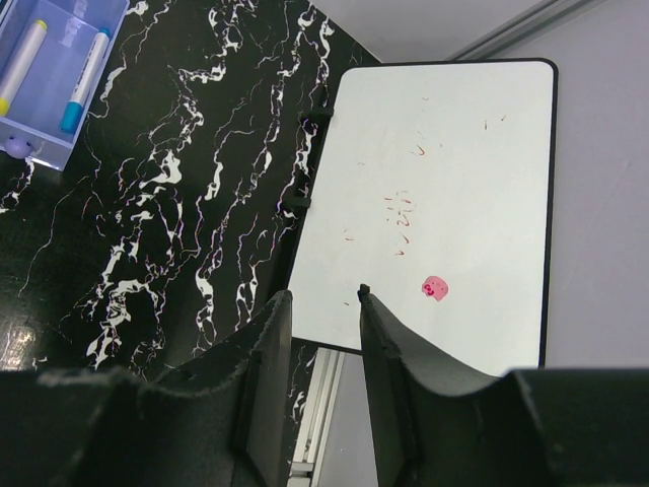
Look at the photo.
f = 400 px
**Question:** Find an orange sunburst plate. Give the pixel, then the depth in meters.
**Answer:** not in this picture

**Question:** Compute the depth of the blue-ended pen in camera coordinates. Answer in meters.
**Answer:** about 0.404 m

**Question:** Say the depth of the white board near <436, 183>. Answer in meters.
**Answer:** about 0.497 m

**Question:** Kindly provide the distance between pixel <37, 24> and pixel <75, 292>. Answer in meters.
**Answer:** about 0.263 m

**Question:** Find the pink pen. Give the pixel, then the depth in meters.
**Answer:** no pink pen visible

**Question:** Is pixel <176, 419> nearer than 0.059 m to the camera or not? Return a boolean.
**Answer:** true

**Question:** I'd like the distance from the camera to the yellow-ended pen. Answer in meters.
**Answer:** about 0.375 m

